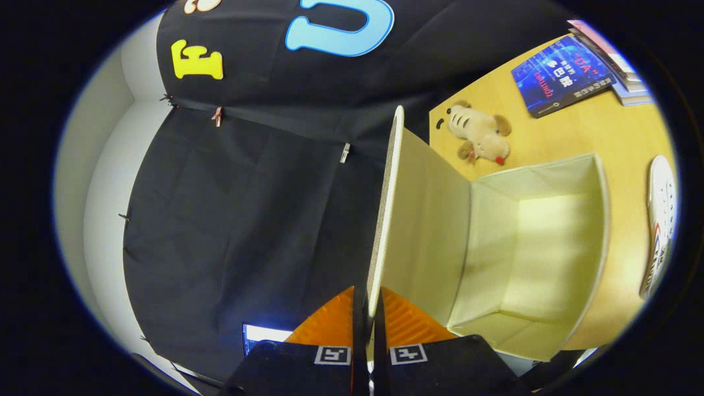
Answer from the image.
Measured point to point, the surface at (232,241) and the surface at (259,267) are 18 centimetres apart.
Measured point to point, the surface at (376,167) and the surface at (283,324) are 102 centimetres apart.
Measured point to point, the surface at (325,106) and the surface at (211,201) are 73 centimetres apart.
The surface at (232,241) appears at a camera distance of 83 centimetres.
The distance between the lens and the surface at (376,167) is 112 centimetres.
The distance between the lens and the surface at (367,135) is 104 centimetres.
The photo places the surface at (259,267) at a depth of 84 centimetres.
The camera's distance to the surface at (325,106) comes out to 92 centimetres.
